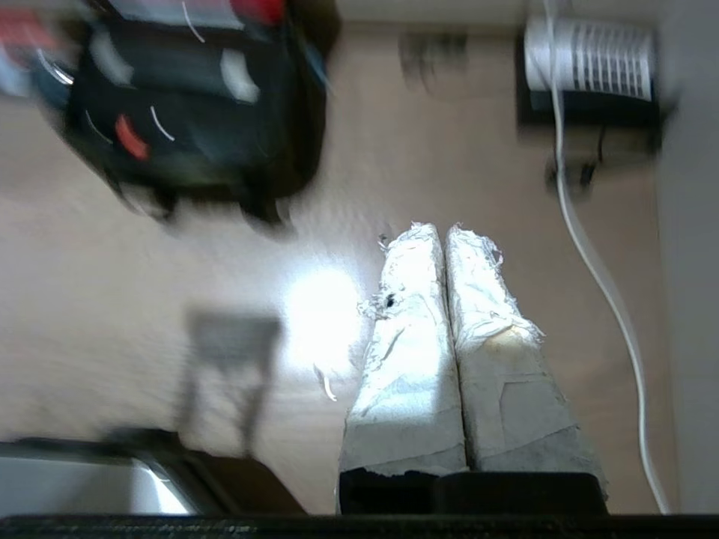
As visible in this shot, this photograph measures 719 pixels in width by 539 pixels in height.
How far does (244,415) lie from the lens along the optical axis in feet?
2.26

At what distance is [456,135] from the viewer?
0.77m

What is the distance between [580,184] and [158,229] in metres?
0.65

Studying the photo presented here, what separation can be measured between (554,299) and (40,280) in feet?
2.52

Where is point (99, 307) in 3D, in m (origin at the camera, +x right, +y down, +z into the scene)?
(-0.380, 0.056, 0.743)

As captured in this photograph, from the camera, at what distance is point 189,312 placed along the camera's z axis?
2.394 ft

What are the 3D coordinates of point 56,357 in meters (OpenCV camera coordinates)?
(-0.435, 0.127, 0.731)

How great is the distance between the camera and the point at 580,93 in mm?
706

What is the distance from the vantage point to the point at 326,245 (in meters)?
0.74

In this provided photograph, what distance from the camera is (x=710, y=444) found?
547 millimetres

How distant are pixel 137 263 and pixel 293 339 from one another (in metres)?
0.27

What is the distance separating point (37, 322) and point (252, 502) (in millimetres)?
412

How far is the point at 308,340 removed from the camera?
2.322ft

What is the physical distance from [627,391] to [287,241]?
538mm

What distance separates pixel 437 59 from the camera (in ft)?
2.57

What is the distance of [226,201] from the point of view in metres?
0.74

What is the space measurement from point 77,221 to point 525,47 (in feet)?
2.44

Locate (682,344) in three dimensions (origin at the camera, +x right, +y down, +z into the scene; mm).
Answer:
(436, 102, 613)
